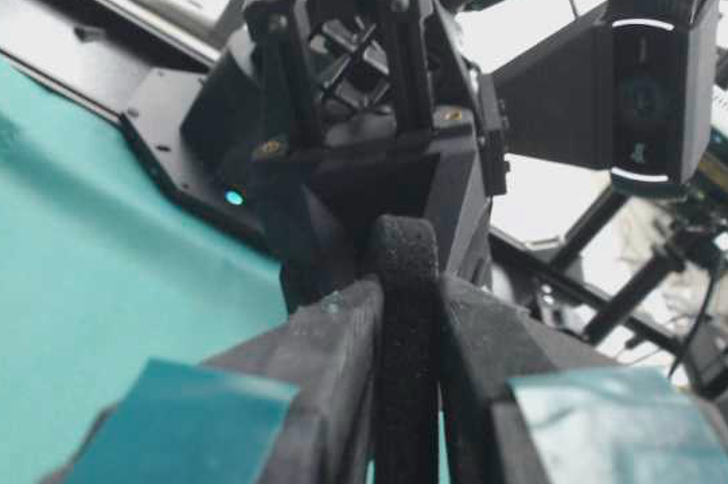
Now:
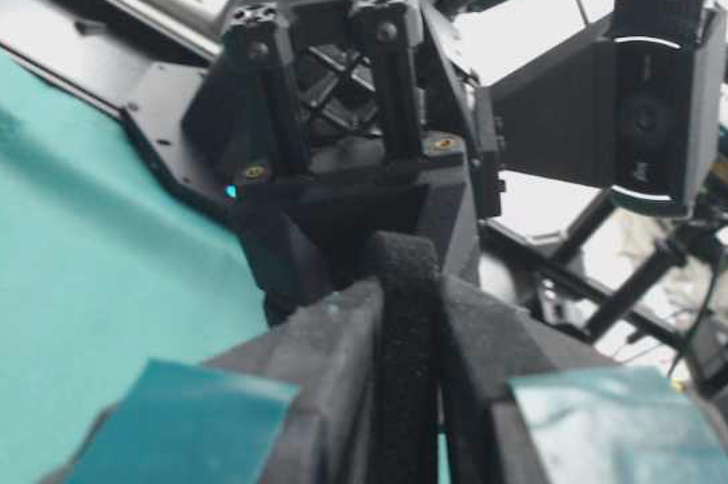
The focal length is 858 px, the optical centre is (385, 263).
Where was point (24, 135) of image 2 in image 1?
[24, 141]
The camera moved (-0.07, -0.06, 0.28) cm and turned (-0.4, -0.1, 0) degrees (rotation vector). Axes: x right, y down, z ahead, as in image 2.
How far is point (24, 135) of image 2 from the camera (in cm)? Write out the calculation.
In image 1: (24, 141)
Lens distortion: small
Corrected for the turn = (24, 141) rotated by (0.4, 0.1, 0) degrees = (25, 135)
Disparity in x = 25 - 24 = 1 px, too small to triangulate
Depth ~ 50.7 cm
